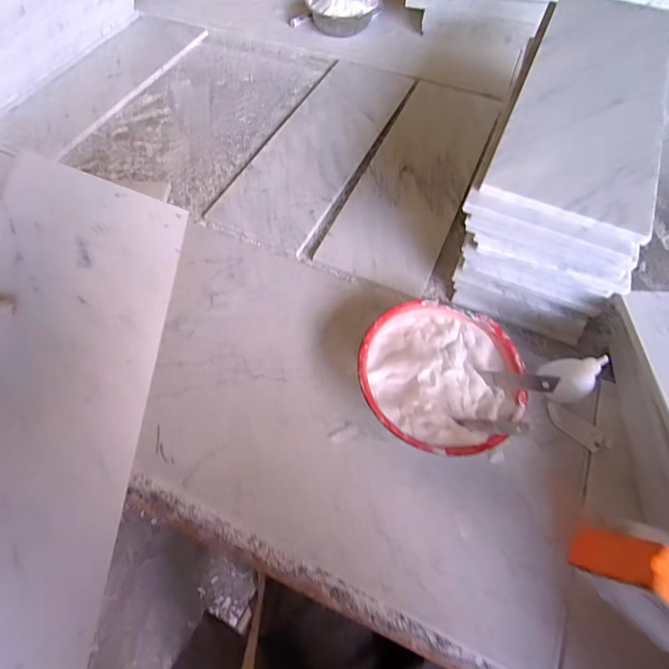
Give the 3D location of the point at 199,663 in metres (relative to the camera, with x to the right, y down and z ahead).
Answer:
(-0.158, 0.382, 0.473)

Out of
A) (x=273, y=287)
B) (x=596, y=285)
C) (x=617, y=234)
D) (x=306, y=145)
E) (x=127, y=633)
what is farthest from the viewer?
(x=127, y=633)

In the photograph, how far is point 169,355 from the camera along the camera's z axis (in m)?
0.465

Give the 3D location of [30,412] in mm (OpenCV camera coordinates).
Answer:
(-243, 62, 313)

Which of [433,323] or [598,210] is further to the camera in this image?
[433,323]

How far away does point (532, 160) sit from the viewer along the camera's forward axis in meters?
0.416

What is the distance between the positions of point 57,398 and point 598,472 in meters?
0.515

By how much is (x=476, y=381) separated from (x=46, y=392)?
1.313 feet

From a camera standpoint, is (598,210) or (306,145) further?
(306,145)

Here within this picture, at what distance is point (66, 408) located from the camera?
328mm

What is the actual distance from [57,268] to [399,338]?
1.120ft

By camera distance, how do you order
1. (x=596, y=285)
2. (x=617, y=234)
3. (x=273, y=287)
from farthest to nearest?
1. (x=273, y=287)
2. (x=596, y=285)
3. (x=617, y=234)

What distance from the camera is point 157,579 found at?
103.8 centimetres

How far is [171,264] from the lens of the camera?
0.402 meters

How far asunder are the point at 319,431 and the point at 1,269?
32.5cm

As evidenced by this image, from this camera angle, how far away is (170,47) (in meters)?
0.794

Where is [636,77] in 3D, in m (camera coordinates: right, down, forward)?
(0.363, -0.310, 0.499)

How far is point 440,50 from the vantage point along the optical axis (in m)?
0.813

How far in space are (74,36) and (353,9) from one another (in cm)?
54.9

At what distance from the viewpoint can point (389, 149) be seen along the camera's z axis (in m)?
0.659

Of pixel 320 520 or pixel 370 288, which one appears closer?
pixel 320 520

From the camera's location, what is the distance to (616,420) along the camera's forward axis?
0.445 meters

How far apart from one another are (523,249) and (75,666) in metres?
0.535
